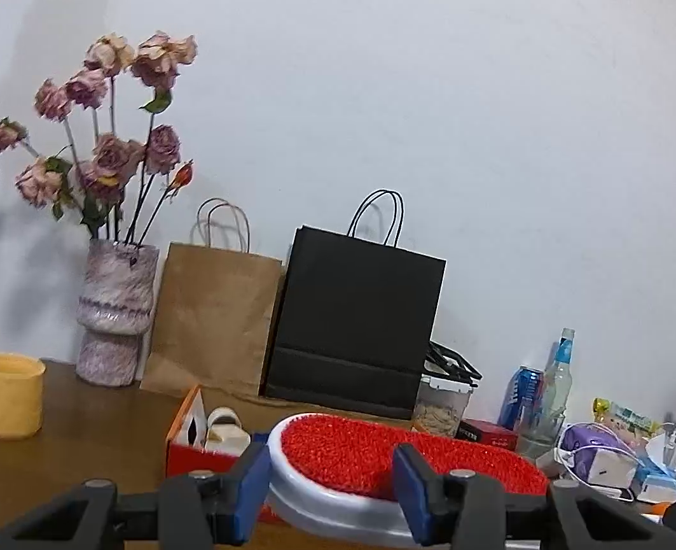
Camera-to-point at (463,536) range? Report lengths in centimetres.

7.1

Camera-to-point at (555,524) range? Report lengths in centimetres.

7.7

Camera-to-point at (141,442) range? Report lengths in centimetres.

54.0

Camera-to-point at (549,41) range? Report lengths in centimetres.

94.7

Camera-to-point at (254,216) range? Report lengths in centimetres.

86.3

